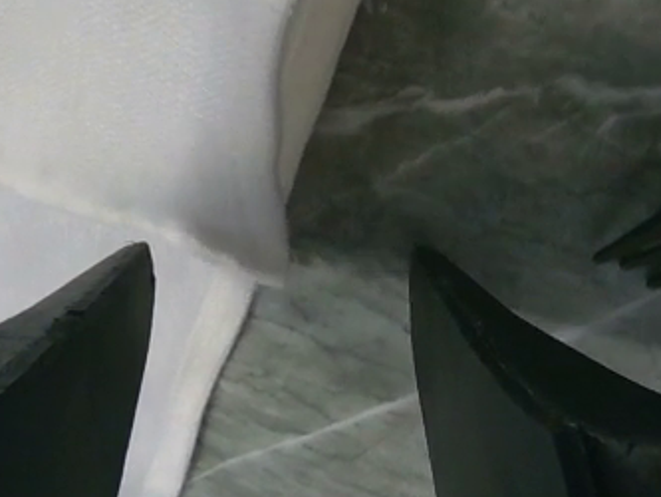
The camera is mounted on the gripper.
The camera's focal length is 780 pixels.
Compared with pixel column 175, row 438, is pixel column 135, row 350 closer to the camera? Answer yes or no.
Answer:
yes
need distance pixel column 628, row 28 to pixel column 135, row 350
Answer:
The real-world distance between pixel column 628, row 28 and pixel column 135, row 350 is approximately 96 millimeters.
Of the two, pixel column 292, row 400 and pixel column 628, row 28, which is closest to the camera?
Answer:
Weighing pixel column 292, row 400 against pixel column 628, row 28 for camera distance, the nearer is pixel column 628, row 28.
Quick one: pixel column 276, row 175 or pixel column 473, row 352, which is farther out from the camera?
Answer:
Of pixel column 473, row 352 and pixel column 276, row 175, the one farther from the camera is pixel column 276, row 175.
